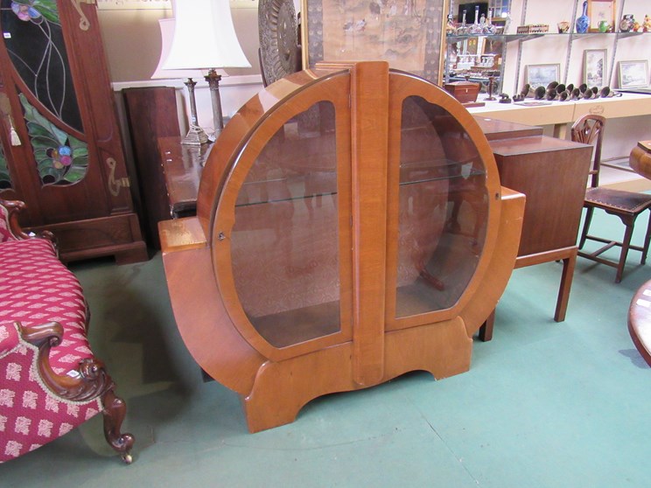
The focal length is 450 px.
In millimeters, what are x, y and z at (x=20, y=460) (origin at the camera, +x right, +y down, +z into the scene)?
(-983, 698, 1466)

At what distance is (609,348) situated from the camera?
196 cm

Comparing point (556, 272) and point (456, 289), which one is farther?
point (556, 272)

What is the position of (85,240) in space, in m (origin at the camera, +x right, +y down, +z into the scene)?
(-1.44, -0.02, 2.72)

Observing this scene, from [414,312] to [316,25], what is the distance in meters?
1.11

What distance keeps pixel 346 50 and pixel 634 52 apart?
3636 millimetres

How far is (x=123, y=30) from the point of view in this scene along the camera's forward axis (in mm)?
2736

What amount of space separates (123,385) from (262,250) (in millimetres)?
899

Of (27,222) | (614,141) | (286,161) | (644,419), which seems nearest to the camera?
(286,161)

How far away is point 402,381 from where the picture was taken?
1.80 m

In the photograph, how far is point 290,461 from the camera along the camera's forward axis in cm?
145

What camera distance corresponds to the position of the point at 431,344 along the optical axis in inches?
67.4

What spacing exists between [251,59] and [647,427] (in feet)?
9.30

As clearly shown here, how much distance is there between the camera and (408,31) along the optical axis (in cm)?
181

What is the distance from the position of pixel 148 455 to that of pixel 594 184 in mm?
2935

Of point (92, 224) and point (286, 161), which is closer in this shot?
point (286, 161)

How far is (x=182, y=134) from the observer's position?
303cm

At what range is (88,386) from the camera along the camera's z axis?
1318mm

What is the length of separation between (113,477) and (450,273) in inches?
51.7

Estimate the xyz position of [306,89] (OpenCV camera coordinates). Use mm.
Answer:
(-50, -411, 1211)

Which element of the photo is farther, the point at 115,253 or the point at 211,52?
the point at 115,253

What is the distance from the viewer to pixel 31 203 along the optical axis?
2570 millimetres

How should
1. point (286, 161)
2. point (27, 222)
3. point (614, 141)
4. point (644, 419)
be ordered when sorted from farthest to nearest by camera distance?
point (614, 141), point (27, 222), point (644, 419), point (286, 161)
